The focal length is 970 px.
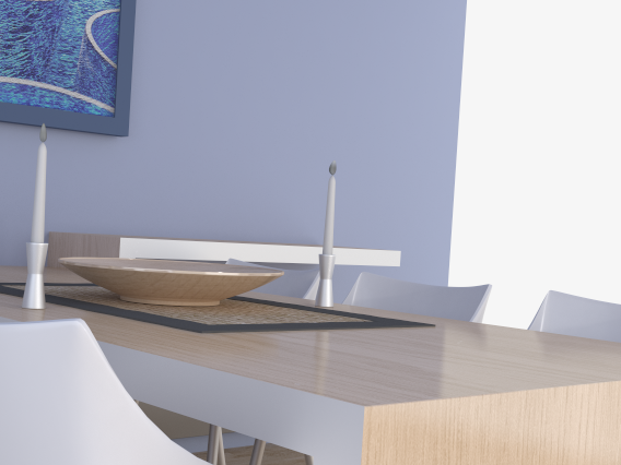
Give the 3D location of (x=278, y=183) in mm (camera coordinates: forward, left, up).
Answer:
(4009, 134, 201)

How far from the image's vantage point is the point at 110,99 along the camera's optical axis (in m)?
3.37

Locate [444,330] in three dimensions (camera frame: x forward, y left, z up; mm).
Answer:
(1897, -258, -190)

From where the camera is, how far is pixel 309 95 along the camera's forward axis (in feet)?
13.5

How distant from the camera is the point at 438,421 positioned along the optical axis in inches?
42.2

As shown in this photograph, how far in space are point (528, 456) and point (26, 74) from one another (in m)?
2.42

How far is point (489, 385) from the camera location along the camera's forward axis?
1.20 m

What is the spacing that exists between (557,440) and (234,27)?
9.39 feet

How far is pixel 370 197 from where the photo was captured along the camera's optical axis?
4.39m

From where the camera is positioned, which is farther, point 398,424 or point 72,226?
point 72,226

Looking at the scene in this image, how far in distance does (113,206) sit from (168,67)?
575 mm

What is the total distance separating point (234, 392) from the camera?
3.74 feet

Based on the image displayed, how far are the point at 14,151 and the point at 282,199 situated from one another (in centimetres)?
121

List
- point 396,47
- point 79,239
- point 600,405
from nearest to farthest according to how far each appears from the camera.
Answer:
point 600,405 → point 79,239 → point 396,47

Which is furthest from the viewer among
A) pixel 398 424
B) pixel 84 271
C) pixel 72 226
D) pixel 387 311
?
pixel 72 226

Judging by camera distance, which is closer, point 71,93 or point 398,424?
point 398,424

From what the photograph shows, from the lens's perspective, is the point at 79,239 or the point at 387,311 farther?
the point at 79,239

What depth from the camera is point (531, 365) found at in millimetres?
1434

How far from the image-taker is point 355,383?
3.73ft

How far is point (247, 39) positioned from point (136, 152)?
0.70 m

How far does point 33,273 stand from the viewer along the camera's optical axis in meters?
1.77

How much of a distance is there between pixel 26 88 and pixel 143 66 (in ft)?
1.72

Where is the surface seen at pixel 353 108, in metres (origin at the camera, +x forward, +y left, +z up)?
(4.29, -0.19, 0.54)
